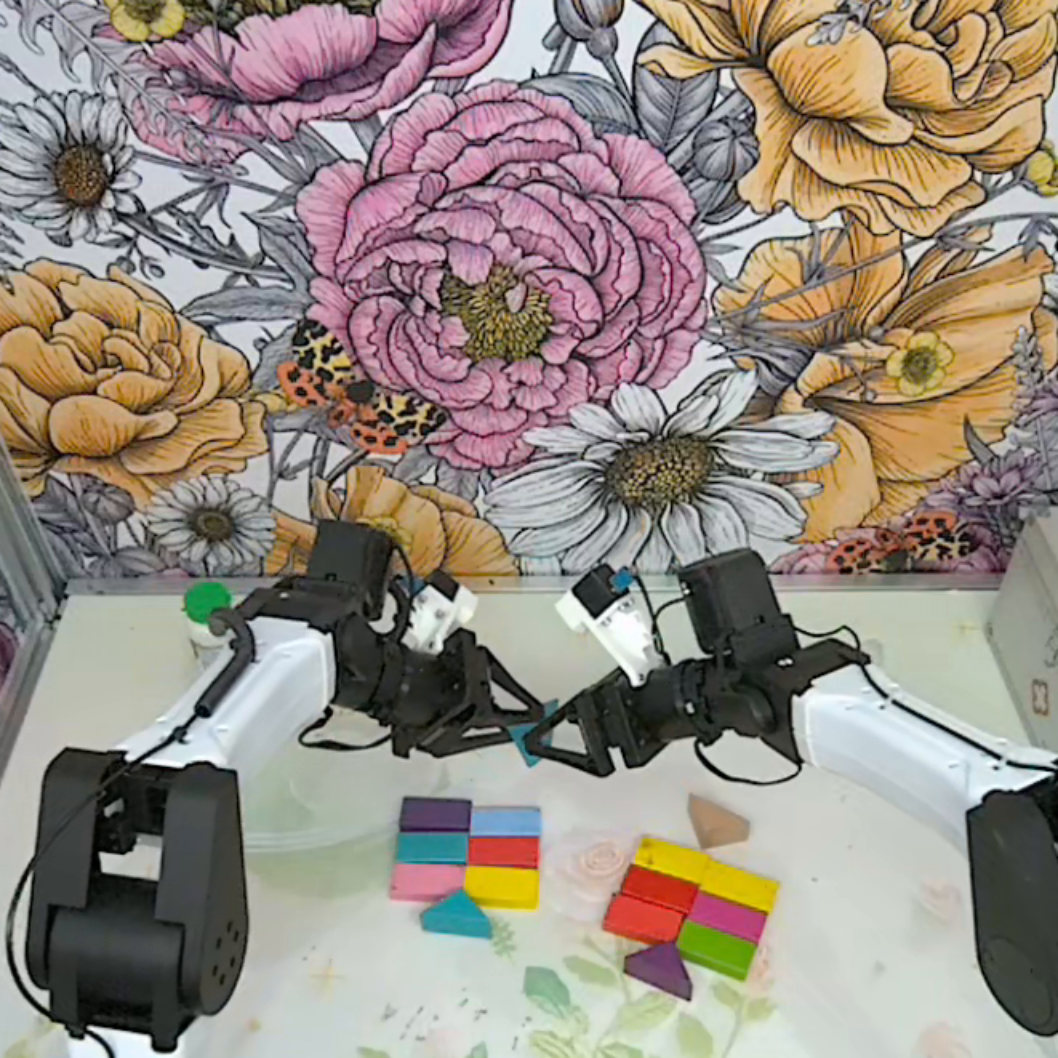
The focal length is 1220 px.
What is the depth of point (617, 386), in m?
1.100
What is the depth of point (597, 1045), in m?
0.929
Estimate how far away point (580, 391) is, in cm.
110.2
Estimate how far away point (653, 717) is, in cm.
90.6
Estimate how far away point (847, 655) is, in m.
0.801
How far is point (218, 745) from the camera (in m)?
0.633
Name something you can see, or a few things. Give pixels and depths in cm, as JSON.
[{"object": "teal block", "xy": [458, 913], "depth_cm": 98.7}, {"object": "magenta block", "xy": [706, 909], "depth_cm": 99.0}, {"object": "green block", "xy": [725, 953], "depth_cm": 97.6}, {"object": "yellow block long", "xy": [682, 861], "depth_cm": 102.4}, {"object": "pink block", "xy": [415, 885], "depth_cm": 100.7}, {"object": "yellow block", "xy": [500, 887], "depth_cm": 99.9}]
